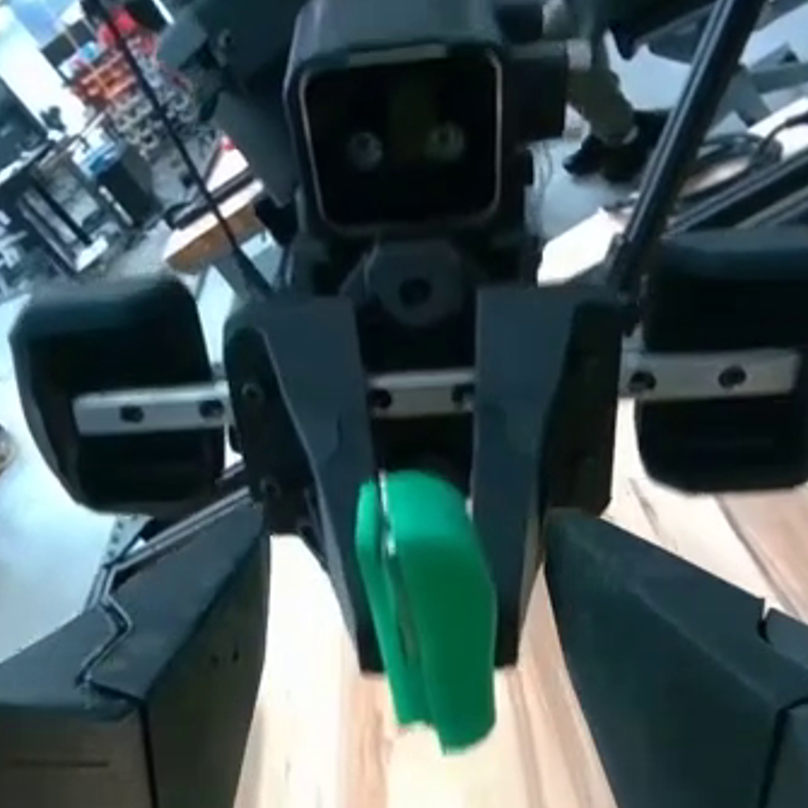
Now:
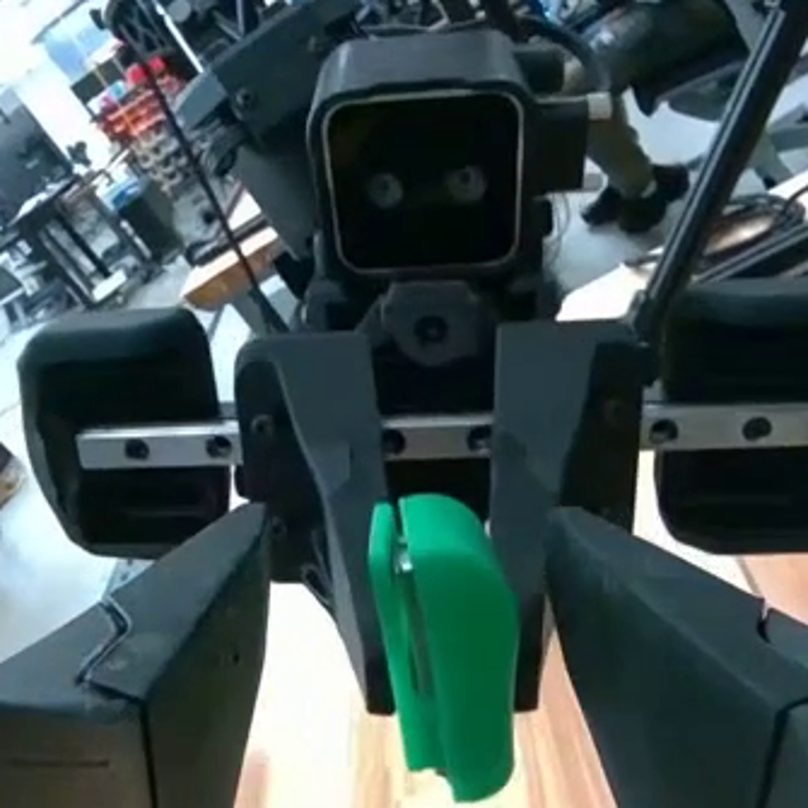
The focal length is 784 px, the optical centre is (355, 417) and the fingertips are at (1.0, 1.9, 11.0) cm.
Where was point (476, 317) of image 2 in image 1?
[458, 275]
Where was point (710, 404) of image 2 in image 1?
[687, 353]
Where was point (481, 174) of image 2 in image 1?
[460, 131]
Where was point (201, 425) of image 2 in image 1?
[193, 388]
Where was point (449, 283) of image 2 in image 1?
[431, 242]
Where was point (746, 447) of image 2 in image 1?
[721, 395]
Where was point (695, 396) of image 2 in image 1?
[673, 346]
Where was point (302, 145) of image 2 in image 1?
[280, 104]
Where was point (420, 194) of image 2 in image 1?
[400, 152]
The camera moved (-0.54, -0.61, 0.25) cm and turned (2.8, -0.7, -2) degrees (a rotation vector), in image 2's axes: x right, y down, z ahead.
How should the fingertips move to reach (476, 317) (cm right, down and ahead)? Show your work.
In image 1: (458, 275)
Lens distortion: small
Corrected for the turn = (458, 275) rotated by (-2.8, 0.7, 2) degrees = (471, 318)
Shift in x = 471 - 476 = -5 px, too small to triangulate
Depth: about 18.2 cm
Right of the camera = (x - centre x) * depth / focal length = (476 - 355) * 18.2 / 784 = 2.8 cm
Down from the camera = (y - centre y) * depth / focal length = (317 - 417) * 18.2 / 784 = -2.3 cm
Offset = (right, down, depth) - fingertips = (2.8, -2.3, 18.2) - (1.0, 1.9, 11.0) = (1.8, -4.2, 7.2) cm
Would the fingertips close on that exact spot? no
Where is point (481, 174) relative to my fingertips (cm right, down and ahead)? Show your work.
In image 1: (460, 131)
Lens distortion: small
Corrected for the turn = (460, 131) rotated by (-2.8, 0.7, 2) degrees = (477, 177)
Shift in x = 477 - 481 = -4 px, too small to triangulate
Depth: about 17.8 cm
Right of the camera = (x - centre x) * depth / focal length = (481 - 355) * 17.8 / 784 = 2.9 cm
Down from the camera = (y - centre y) * depth / focal length = (174 - 417) * 17.8 / 784 = -5.5 cm
Offset = (right, down, depth) - fingertips = (2.9, -5.5, 17.8) - (1.0, 1.9, 11.0) = (1.9, -7.4, 6.8) cm
Would the fingertips close on that exact spot? no
